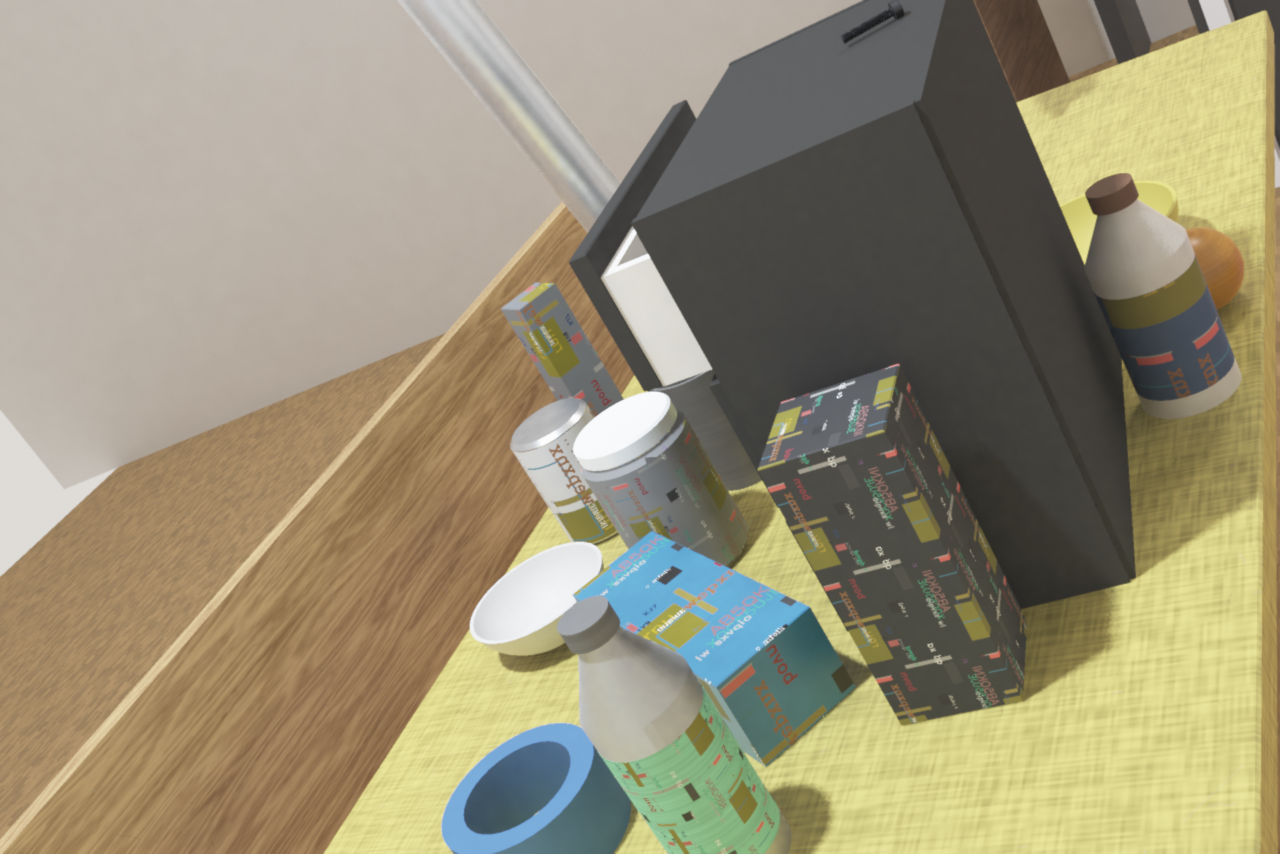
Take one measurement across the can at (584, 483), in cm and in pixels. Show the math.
Actual size ≈ 12.5 cm
Endpoints: (538, 410), (616, 534)
Size in pixels = √((616 − 538)² + (534 − 410)²) = 146 px
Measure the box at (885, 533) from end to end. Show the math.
Actual size ≈ 20.1 cm
Endpoints: (815, 391), (974, 710)
Size in pixels = √((974 − 815)² + (710 − 391)²) = 356 px
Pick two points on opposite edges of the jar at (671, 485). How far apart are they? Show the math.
Actual size ≈ 8.6 cm
Endpoints: (611, 521), (711, 463)
Size in pixels = √((711 − 611)² + (521 − 463)²) = 116 px
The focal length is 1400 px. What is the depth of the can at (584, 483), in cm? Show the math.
Distance from the camera = focal length × actual size ÷ size in pixels = 1400 × 12.5 ÷ 146 = 119.9 cm
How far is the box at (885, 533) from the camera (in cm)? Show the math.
Distance from the camera = focal length × actual size ÷ size in pixels = 1400 × 20.1 ÷ 356 = 79.0 cm
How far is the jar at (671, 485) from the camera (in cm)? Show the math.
Distance from the camera = focal length × actual size ÷ size in pixels = 1400 × 8.6 ÷ 116 = 103.8 cm
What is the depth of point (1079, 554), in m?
0.811
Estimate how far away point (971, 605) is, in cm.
74.7
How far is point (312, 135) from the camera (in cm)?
476.5
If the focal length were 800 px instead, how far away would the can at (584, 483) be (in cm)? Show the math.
Distance from the camera = focal length × actual size ÷ size in pixels = 800 × 12.5 ÷ 146 = 68.5 cm
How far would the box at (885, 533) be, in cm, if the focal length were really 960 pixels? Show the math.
Distance from the camera = focal length × actual size ÷ size in pixels = 960 × 20.1 ÷ 356 = 54.2 cm
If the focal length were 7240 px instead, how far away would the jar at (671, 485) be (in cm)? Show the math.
Distance from the camera = focal length × actual size ÷ size in pixels = 7240 × 8.6 ÷ 116 = 536.8 cm
